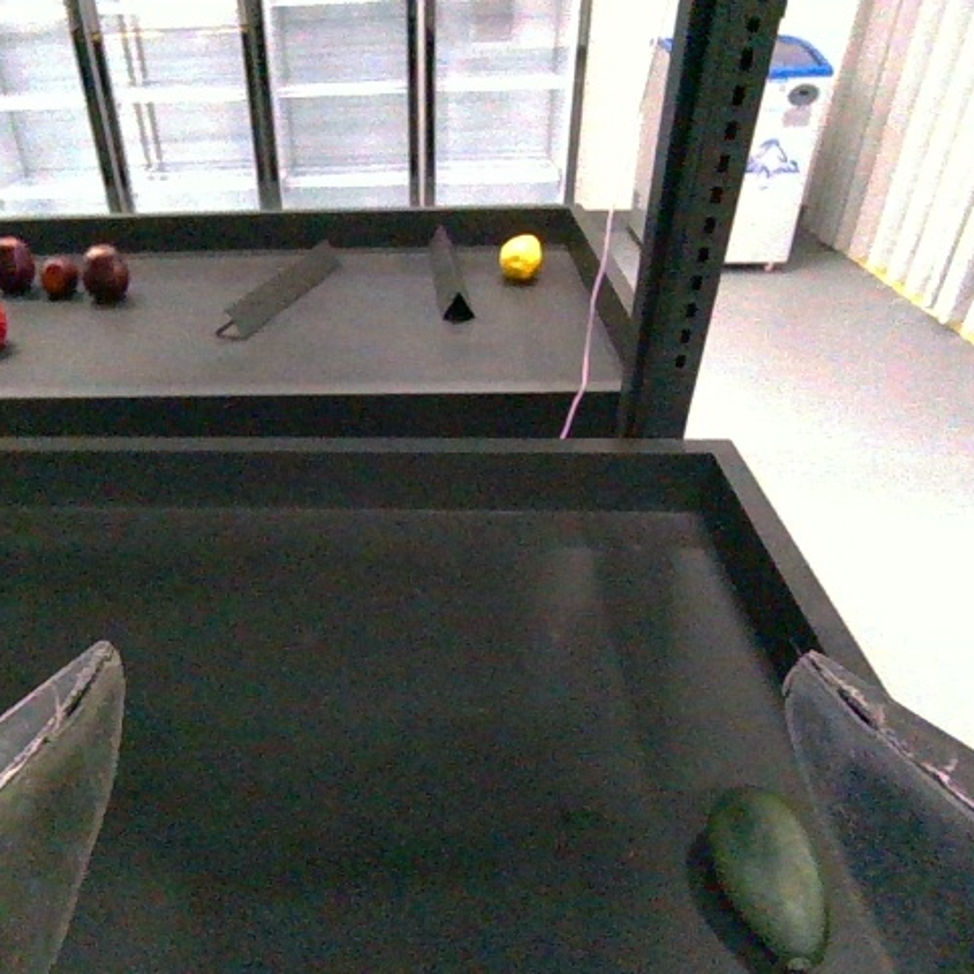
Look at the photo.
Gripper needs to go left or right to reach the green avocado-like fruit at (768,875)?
Right

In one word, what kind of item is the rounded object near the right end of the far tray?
Fruit

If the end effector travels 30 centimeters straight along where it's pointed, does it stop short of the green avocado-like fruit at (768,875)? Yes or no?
No

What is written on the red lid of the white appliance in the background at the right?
The lid is blue, not red.

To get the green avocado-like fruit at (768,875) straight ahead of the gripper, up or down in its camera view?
Down

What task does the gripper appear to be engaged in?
Picking or placing produce

